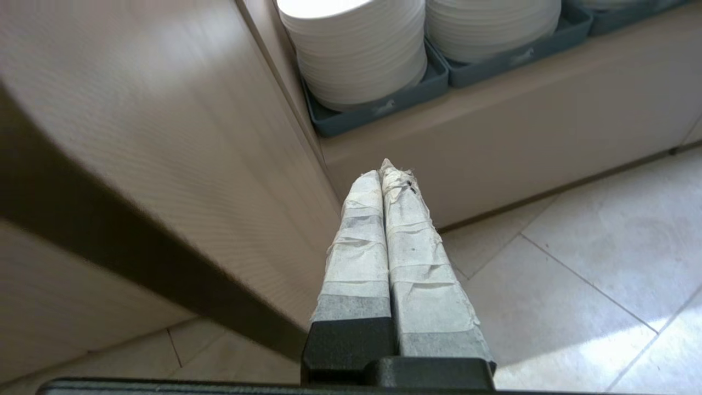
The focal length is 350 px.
the spot at pixel (x=13, y=268) z distance from camera: 25.7 inches
the spot at pixel (x=639, y=257) camera range: 32.1 inches
the spot at pixel (x=384, y=71) to the spot at pixel (x=639, y=257) straight line: 29.2 inches
the spot at pixel (x=384, y=71) distance from viewpoint: 24.4 inches
camera depth of the spot at pixel (x=679, y=148): 36.1 inches
the spot at pixel (x=294, y=73) camera range: 27.0 inches
